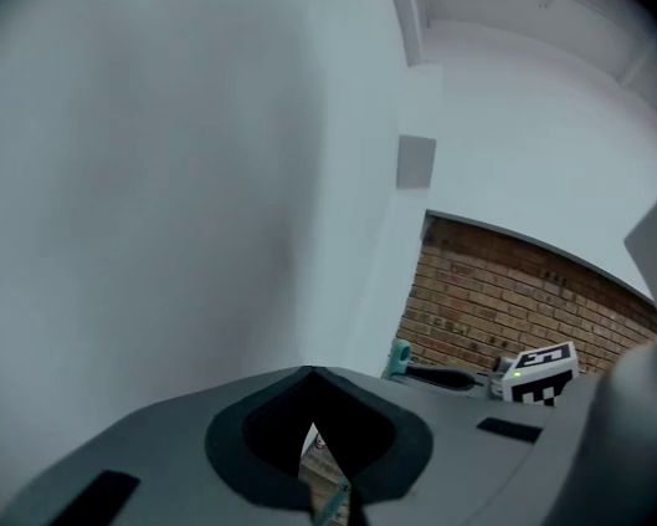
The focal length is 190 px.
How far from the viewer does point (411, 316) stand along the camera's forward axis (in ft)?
3.033

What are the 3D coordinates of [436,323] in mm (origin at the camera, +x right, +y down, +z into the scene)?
(558, 302, 873)

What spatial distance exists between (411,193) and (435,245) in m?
0.307

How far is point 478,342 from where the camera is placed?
2.554 feet

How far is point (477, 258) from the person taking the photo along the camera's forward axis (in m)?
0.823

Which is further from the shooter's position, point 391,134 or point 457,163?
point 457,163

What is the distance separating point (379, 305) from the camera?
78.9 cm

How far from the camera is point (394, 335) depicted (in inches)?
35.88

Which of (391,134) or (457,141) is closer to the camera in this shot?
(391,134)

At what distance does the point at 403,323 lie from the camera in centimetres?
93.7

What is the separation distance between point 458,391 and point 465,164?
982 mm

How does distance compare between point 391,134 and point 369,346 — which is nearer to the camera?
point 391,134

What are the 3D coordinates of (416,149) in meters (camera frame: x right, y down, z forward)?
(0.356, -0.452, 0.667)

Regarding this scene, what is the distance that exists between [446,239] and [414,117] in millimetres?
584

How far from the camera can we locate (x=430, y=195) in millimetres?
807

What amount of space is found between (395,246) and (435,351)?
0.592 m

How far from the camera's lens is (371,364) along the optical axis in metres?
0.781

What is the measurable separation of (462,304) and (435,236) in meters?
0.364

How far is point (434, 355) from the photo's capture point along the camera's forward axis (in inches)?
33.79

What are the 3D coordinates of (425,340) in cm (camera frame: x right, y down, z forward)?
(51.1, 39.2, 88.4)

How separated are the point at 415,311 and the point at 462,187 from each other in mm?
641
